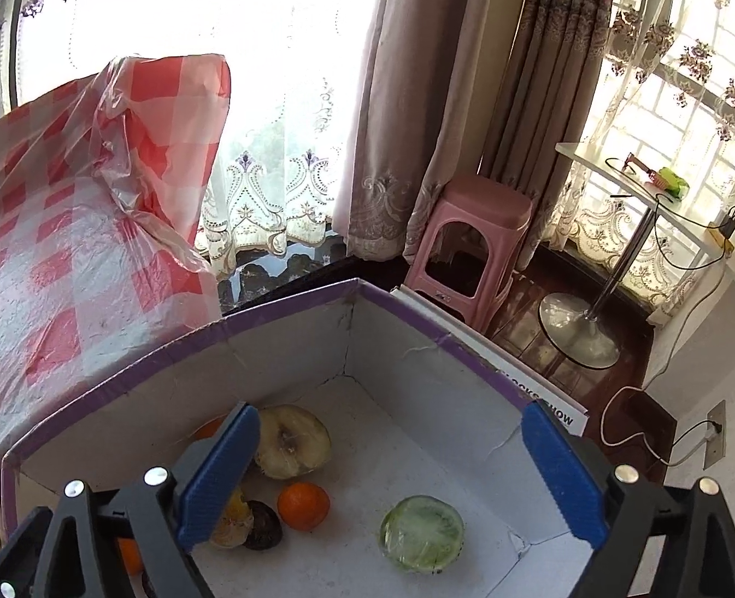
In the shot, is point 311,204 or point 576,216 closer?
point 311,204

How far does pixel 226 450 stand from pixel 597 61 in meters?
1.425

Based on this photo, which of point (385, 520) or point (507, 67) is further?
point (507, 67)

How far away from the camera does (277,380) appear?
263mm

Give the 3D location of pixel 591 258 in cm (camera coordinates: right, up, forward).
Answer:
(111.9, 21.7, 142.2)

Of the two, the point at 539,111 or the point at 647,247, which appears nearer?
the point at 539,111

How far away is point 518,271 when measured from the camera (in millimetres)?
1559

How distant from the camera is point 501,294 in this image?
1.160 meters

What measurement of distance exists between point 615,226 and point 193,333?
1704mm

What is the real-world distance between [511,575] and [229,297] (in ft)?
3.636

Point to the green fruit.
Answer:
(421,534)

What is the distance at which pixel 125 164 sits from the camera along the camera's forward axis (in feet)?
0.886

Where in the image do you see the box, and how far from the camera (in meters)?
(295, 325), 0.238 meters

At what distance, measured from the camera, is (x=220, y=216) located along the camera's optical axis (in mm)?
975

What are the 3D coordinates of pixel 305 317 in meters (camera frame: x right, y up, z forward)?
(-0.044, -0.013, 0.237)

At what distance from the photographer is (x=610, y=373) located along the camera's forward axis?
3.610 ft

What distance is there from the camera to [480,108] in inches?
40.97

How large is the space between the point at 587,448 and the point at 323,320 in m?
0.204

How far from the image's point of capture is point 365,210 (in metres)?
1.100
